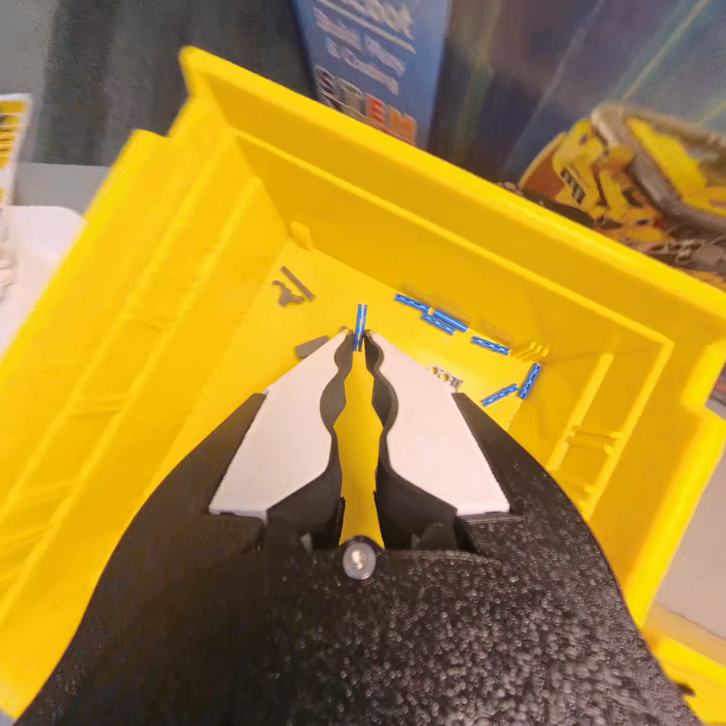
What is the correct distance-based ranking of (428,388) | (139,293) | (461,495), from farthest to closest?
(139,293) > (428,388) > (461,495)

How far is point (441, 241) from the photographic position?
0.412 ft

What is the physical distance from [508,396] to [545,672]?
0.17 metres

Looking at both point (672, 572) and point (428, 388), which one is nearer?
point (428, 388)

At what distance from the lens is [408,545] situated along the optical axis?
18.2 cm

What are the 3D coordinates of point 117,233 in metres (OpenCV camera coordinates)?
(-0.091, -0.048, 0.112)

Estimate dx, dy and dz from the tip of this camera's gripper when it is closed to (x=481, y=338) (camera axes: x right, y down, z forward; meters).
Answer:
(0.075, -0.001, 0.041)

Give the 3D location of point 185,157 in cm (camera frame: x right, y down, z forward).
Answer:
(-7.0, -8.2, 12.1)

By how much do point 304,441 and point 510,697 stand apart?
57 mm

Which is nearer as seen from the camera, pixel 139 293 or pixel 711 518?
pixel 139 293

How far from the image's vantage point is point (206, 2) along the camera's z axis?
101.4 centimetres

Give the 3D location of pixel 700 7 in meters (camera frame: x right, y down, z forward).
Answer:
(0.063, -0.066, 0.057)

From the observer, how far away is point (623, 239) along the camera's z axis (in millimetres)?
112

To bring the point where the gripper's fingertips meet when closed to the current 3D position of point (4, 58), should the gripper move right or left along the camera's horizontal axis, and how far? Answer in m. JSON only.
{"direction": "left", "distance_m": 1.186}

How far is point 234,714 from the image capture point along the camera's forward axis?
1.46 inches

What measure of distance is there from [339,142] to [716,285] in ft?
0.47

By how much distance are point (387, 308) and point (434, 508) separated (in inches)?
5.89

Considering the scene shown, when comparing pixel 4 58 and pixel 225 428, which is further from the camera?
pixel 4 58

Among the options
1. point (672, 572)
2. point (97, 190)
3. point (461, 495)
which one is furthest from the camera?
point (97, 190)

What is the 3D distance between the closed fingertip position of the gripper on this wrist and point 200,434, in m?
0.13

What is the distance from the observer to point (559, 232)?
0.10 m

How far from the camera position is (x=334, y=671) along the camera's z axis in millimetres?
40

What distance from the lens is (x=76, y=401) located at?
0.420 ft

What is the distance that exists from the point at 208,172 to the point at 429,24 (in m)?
0.10

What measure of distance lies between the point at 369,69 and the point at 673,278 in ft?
0.40

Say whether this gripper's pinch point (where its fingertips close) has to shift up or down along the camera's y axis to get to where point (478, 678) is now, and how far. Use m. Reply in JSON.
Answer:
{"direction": "down", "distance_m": 0.056}

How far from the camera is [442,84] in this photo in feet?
0.32
